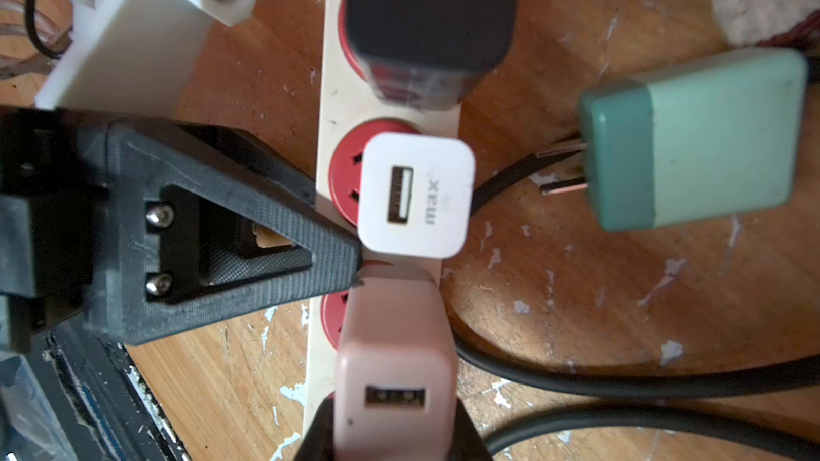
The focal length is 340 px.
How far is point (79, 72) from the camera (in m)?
0.110
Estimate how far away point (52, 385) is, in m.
0.294
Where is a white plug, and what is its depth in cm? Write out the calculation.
Location: (419, 169)
Endpoints: (360, 190), (471, 200)
Size in the image = √((471 - 360)² + (200 - 190)²) = 111 px
Actual size ≈ 2.7 cm
Depth = focal length × actual size / size in the image = 340 × 2.7 / 111 = 8.3 cm
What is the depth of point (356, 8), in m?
0.054
